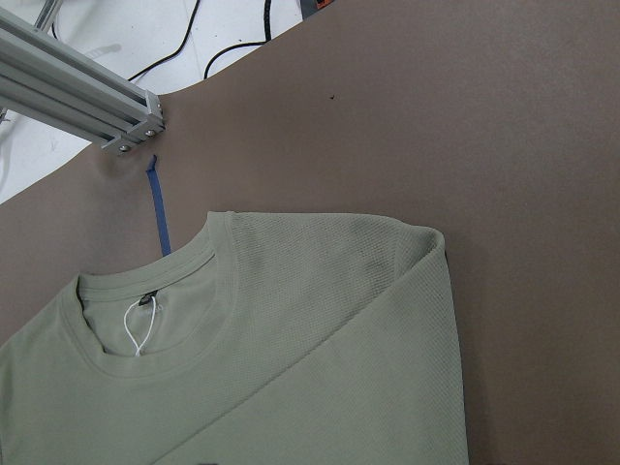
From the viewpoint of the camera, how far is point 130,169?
1.426 ft

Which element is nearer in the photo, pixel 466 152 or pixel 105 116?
pixel 466 152

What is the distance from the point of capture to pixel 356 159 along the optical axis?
0.336 meters

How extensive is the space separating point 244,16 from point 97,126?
254mm

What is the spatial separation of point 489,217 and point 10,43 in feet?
1.076

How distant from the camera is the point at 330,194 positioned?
1.117 ft

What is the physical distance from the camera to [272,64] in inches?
15.08

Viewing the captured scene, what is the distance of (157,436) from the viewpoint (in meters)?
0.369

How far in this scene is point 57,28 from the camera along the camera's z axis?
714 mm

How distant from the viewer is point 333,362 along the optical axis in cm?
31.3

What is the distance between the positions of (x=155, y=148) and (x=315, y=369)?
254 mm

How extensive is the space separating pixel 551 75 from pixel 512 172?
0.068 m

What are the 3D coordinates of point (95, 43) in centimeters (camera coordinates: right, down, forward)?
(-32.1, -28.0, 66.6)

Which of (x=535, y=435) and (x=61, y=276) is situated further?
(x=61, y=276)

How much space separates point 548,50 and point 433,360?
213mm

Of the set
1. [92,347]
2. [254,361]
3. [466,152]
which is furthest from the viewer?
[92,347]

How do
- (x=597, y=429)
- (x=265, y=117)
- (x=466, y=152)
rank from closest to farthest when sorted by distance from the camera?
(x=597, y=429) < (x=466, y=152) < (x=265, y=117)

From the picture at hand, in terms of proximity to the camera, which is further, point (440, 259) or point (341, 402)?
point (341, 402)

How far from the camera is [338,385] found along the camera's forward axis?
30.9 centimetres

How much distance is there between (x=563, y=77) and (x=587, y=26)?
0.035m

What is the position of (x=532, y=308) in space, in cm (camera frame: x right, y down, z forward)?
(13.3, 4.7, 27.0)

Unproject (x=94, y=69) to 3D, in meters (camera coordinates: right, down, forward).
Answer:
(-0.170, -0.127, 0.351)

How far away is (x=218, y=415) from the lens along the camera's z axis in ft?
1.142
